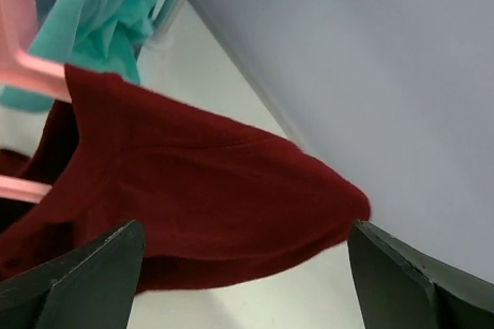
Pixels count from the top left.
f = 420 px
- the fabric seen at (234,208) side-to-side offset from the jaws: left 0.006 m
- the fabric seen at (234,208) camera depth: 0.235 m
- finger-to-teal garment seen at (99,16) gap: 0.316 m
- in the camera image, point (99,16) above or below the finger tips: above
